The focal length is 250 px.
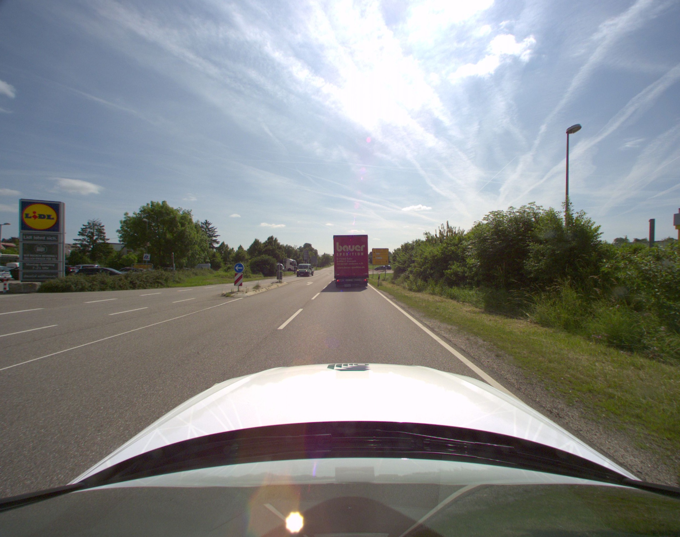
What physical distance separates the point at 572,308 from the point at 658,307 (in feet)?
5.07

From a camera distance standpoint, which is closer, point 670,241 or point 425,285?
point 670,241

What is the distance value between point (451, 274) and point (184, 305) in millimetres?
13135

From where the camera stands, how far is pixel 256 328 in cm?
649

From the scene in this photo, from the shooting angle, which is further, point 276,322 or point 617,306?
point 276,322

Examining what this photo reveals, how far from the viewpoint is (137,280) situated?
64.5 feet

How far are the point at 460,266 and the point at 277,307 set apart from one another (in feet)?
32.4

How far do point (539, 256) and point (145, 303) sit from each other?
15.9 meters

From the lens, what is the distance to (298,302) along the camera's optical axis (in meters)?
11.2

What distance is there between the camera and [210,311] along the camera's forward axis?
30.0 feet

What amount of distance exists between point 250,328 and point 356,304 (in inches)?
198

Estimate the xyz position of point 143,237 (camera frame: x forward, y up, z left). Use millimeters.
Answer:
(24551, 2808, 19416)

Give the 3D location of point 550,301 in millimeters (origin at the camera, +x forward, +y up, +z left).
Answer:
(6825, -918, -5518)

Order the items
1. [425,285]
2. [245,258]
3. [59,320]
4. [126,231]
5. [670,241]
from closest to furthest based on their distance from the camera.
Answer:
[670,241]
[59,320]
[425,285]
[126,231]
[245,258]

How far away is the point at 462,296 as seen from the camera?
11.6 meters

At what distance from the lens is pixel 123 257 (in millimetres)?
53594

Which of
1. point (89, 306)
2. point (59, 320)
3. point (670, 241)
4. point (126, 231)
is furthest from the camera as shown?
point (126, 231)

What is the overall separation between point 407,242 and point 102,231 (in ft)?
260

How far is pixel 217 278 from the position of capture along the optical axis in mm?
31293

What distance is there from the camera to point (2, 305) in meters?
11.0

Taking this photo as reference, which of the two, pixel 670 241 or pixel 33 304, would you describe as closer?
pixel 670 241

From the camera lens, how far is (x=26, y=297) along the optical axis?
13.4 meters

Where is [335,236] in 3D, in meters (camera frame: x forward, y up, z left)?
(18.64, 2.22, 0.67)
